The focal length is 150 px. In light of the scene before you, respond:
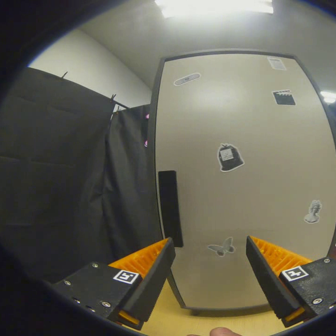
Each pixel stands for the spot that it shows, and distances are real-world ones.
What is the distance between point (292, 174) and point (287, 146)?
5.2cm

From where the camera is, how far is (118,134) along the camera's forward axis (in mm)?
1155

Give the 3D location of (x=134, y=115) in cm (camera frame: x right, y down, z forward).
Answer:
(-30.8, -49.8, 122.4)

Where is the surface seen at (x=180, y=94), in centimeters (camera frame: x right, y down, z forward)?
(1.5, -16.5, 26.8)

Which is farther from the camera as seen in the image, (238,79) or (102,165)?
(102,165)

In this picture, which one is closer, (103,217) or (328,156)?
(328,156)

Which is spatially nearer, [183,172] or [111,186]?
[183,172]

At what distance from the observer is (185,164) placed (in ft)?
0.801

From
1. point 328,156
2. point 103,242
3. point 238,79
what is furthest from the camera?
point 103,242

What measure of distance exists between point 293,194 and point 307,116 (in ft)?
0.538

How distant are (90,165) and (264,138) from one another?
1044 mm

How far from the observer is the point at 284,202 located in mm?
176

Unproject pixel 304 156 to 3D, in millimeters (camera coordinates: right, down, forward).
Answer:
(209, -25, 169)

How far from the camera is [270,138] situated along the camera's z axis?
196 millimetres

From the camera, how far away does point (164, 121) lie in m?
0.270

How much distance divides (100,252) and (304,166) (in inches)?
44.68

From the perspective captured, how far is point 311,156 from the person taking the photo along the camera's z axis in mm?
162

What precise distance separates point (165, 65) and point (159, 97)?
130 millimetres

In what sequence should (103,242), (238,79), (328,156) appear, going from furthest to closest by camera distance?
(103,242) > (238,79) > (328,156)

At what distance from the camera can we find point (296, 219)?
0.163 meters

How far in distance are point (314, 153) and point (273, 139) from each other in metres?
0.079

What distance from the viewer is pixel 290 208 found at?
171 millimetres

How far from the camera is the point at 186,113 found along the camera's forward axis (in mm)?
256
